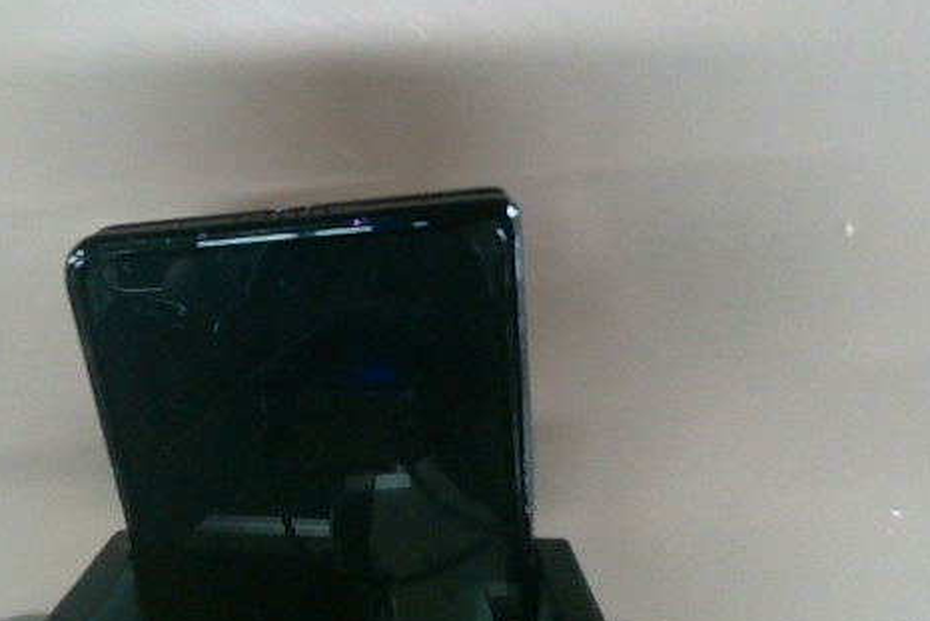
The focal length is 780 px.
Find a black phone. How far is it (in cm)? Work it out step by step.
Position in the image: (308, 370)
Opposite edges: (119, 488), (529, 471)
Apparent span = √((529 - 119)² + (488 - 471)²) = 410 px
Real span ≈ 6.9 cm
Distance from the camera = focal length × real span / apparent span = 780 × 6.9 / 410 = 13.1 cm
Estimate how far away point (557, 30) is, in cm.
16.5
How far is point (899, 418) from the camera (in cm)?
19.8
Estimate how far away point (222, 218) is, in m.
0.12
